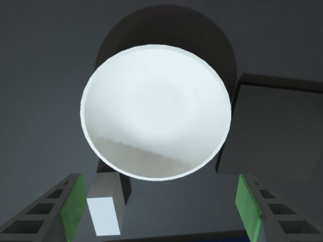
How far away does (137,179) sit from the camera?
25.9cm

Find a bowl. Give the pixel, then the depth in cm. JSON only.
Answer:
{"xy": [155, 112], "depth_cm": 22.0}

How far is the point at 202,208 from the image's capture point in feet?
0.910

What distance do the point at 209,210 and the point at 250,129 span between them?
0.114 meters

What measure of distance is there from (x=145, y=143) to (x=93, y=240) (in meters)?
0.162

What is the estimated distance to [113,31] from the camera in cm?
19.3

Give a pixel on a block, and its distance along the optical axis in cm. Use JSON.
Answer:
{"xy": [106, 204], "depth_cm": 22.5}

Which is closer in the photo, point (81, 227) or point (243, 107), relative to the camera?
point (243, 107)

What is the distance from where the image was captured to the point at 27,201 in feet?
0.898

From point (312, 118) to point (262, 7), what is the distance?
10.7cm

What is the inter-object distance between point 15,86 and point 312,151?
0.920 feet

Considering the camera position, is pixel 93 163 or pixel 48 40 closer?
pixel 48 40

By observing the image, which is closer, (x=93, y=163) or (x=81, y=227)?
(x=93, y=163)

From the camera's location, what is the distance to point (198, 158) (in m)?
0.217

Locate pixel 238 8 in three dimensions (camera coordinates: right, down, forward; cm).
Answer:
(5.9, -8.6, 18.5)

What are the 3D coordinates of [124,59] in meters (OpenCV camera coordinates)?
(-0.027, -0.046, 0.181)

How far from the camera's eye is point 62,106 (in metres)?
0.222

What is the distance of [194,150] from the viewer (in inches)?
8.72

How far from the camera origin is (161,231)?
29.4 cm
